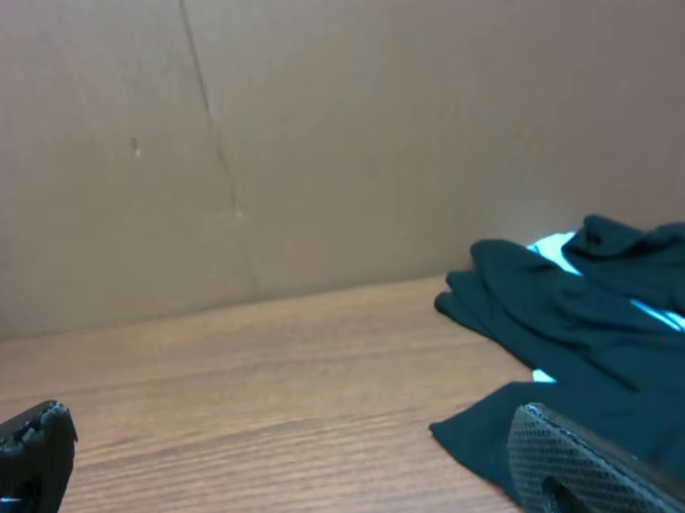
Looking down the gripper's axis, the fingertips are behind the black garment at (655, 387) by 19.3 cm.
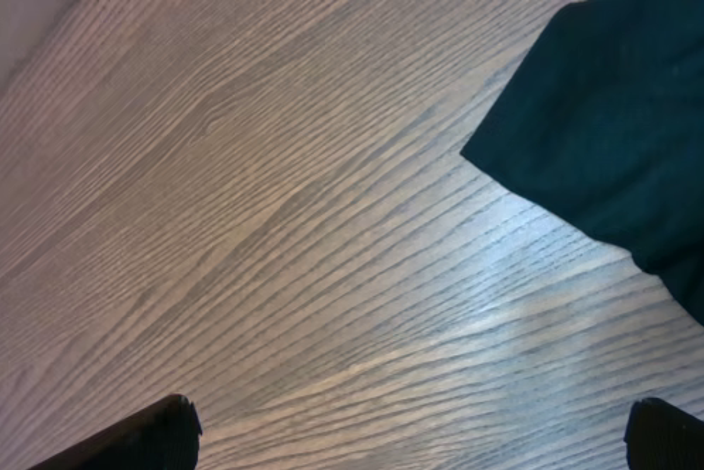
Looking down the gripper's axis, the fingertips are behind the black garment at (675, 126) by 14.5 cm.
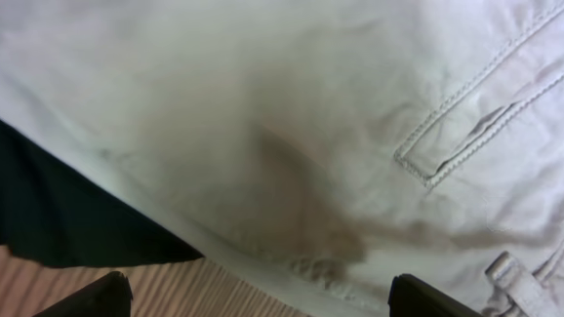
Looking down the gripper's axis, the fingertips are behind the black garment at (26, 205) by 5.2 cm.
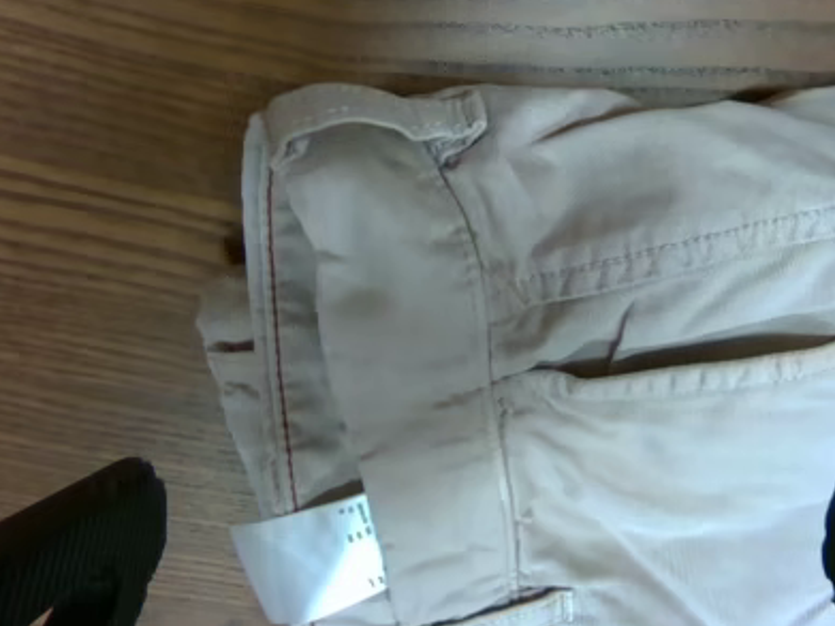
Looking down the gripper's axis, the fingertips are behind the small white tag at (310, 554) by 7.5 cm.
